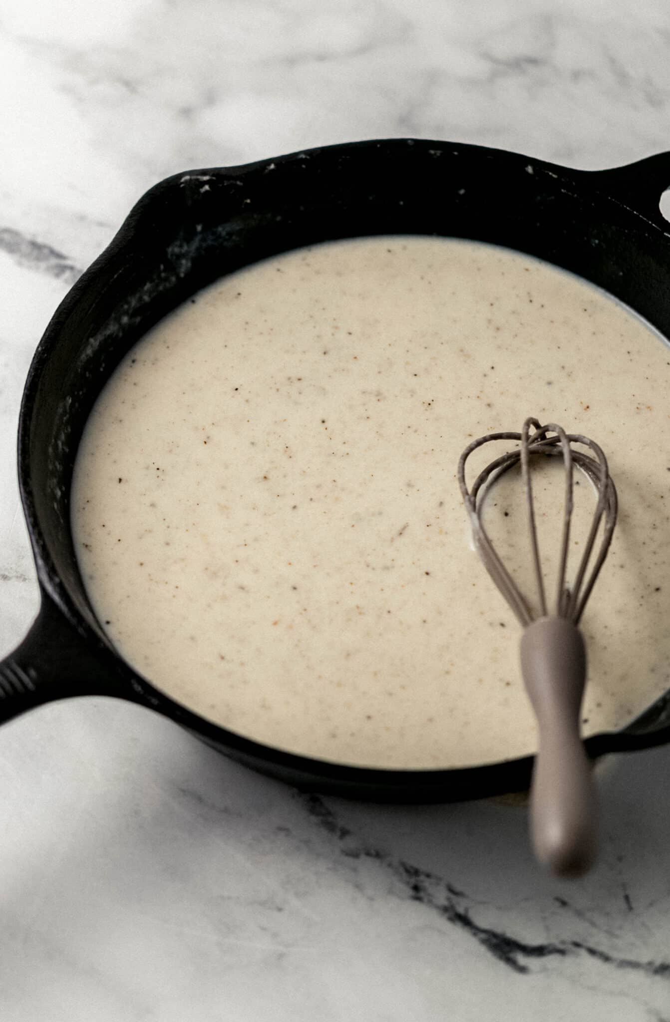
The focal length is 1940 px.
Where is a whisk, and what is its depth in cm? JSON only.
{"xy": [550, 636], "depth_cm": 74.4}
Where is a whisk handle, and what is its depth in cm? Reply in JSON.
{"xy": [559, 748], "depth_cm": 70.4}
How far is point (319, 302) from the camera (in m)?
0.974
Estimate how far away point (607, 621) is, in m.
0.849
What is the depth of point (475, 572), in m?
0.863
